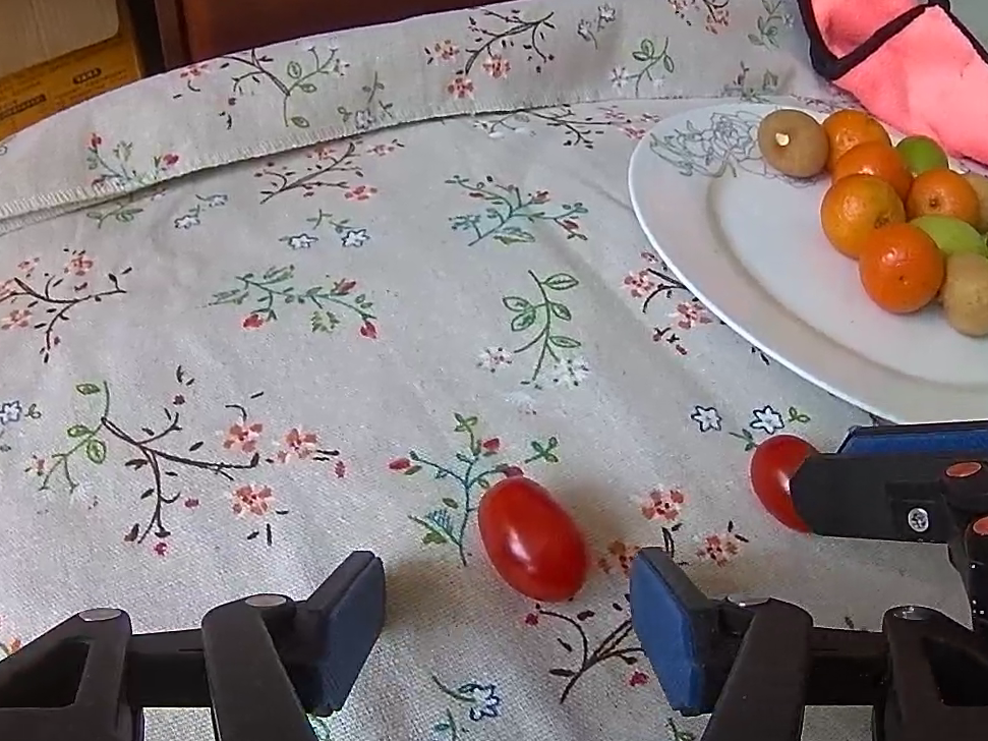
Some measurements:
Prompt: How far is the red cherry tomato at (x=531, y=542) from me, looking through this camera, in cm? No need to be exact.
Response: Maybe 16 cm.

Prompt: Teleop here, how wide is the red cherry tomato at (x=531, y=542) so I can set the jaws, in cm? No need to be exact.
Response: 2 cm wide.

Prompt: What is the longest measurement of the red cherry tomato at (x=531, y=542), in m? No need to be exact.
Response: Approximately 0.03 m.

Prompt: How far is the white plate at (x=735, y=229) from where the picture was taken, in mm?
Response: I'd estimate 262 mm.

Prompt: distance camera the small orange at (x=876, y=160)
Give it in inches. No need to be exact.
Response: Roughly 10 in.

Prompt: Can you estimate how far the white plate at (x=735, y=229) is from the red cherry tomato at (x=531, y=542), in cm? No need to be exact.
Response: approx 15 cm

